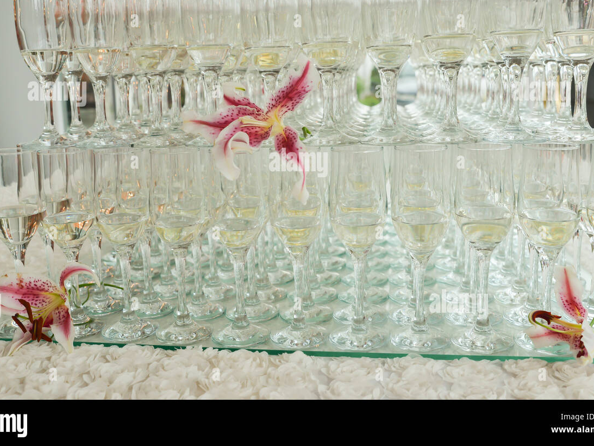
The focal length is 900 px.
how long the champagne glass near (483, 228) in real life 19.8 centimeters
What width must the gripper clear to close on the champagne glass near (483, 228)? 4.8 centimeters
Regardless of distance from the camera, is the glass base near (420, 340) or the glass stem near (360, 292) bigger? the glass stem
Looking at the glass stem near (360, 292), how wide is it? 1.1 centimeters
Hey, how wide's the pink lily flower near (256, 123)? 12.9 centimeters
Camera distance of the pink lily flower near (256, 123)? 85.3 centimeters
